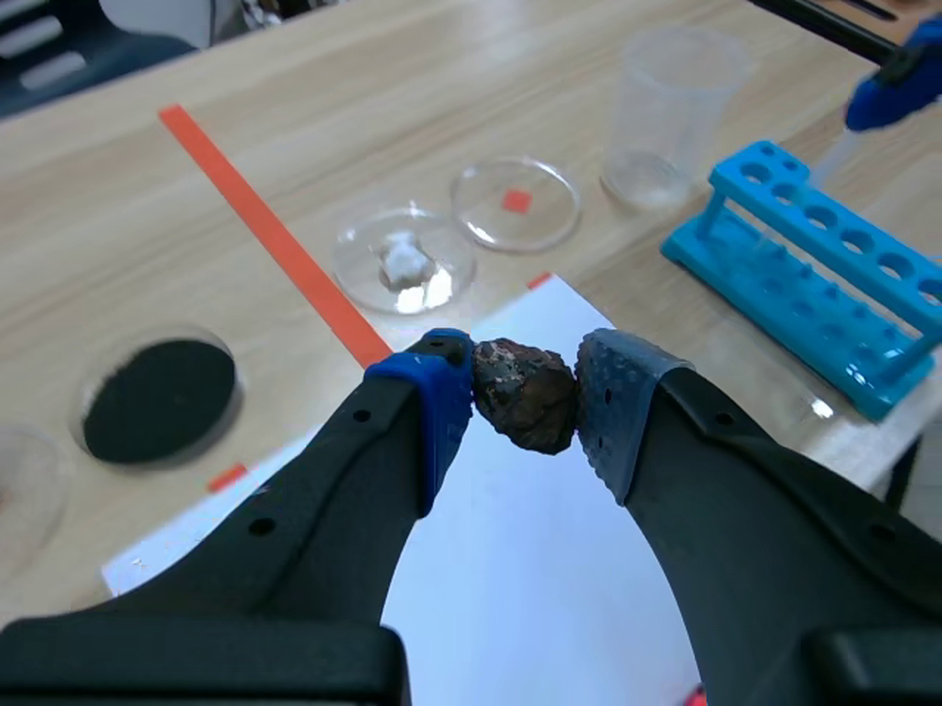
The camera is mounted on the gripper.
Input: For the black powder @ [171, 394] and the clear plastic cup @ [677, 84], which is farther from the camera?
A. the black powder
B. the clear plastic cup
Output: B
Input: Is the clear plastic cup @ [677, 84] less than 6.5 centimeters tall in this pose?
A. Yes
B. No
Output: B
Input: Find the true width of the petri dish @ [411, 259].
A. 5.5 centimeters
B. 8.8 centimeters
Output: B
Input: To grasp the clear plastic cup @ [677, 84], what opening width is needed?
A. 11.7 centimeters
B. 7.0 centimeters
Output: B
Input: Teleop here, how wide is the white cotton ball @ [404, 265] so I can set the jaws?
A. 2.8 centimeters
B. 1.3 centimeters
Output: A
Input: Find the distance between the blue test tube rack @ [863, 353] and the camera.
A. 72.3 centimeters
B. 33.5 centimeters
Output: B
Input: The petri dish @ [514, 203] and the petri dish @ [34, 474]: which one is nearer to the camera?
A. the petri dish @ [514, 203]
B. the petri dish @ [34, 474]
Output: B
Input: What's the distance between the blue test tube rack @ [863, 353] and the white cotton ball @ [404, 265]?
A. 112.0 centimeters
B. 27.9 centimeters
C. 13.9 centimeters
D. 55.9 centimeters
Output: B
